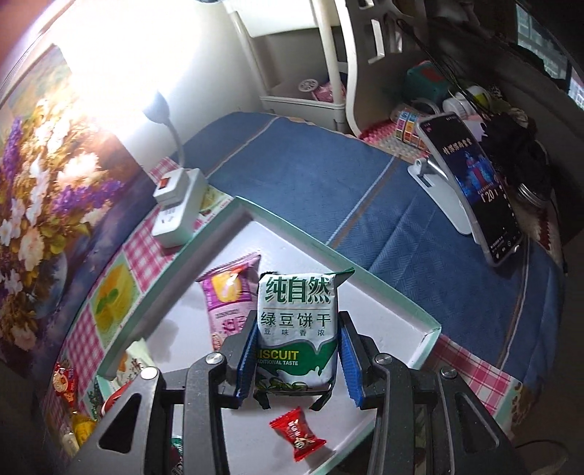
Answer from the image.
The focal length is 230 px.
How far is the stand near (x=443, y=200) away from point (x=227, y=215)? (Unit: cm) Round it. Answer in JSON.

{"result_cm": 24}

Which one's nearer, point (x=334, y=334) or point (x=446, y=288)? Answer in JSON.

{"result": "point (x=334, y=334)"}

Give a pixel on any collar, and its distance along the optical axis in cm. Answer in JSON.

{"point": null, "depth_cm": null}

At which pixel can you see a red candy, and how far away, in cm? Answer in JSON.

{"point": [296, 434], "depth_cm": 13}

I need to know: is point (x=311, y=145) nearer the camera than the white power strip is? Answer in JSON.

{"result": false}

